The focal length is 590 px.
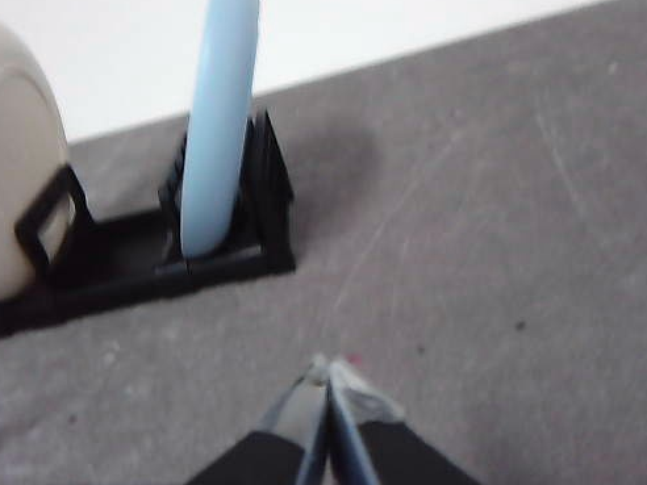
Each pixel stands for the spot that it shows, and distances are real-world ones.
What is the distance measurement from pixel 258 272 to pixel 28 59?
214mm

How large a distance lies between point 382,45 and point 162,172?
322 millimetres

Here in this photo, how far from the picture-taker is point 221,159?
33.2cm

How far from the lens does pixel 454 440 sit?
257 mm

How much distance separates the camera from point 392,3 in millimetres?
720

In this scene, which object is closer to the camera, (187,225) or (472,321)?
(472,321)

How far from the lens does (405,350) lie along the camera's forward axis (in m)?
0.312

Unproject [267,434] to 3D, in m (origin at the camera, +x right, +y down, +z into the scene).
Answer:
(-0.009, 0.031, 0.095)

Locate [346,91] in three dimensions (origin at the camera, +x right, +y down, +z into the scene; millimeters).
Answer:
(26, -172, 681)

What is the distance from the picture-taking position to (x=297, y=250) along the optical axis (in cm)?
42.2

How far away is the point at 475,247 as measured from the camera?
0.372 m

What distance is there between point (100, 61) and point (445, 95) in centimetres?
42.4

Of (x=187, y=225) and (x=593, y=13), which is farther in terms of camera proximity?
(x=593, y=13)

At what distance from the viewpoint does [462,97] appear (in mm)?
583

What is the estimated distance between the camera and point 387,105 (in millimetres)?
613

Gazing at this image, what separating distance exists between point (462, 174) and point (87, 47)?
51.1cm

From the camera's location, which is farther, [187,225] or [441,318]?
[187,225]
